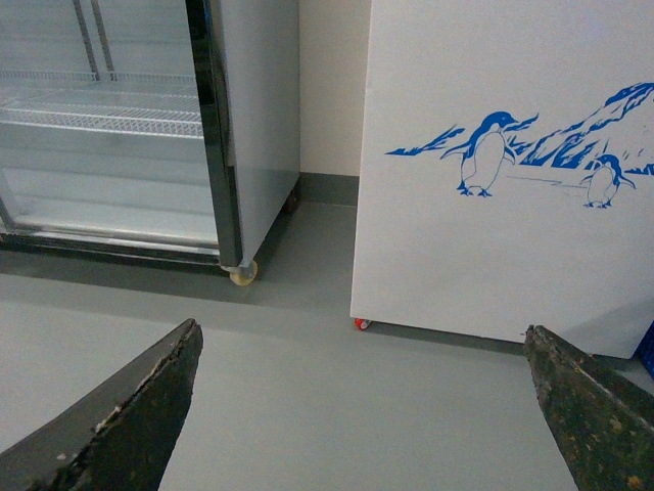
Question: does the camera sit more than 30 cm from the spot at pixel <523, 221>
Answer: yes

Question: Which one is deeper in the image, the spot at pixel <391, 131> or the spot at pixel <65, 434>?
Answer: The spot at pixel <391, 131> is more distant.

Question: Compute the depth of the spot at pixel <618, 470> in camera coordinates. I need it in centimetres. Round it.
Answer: Its depth is about 7 cm.

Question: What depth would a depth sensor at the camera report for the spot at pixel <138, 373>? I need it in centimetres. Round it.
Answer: Approximately 8 cm.

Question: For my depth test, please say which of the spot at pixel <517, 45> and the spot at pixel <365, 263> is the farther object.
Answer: The spot at pixel <365, 263> is the farther one.

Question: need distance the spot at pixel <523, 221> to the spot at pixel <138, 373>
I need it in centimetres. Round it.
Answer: About 63 cm, straight-line.

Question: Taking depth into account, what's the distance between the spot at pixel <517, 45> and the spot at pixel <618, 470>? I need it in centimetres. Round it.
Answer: Just about 54 cm.

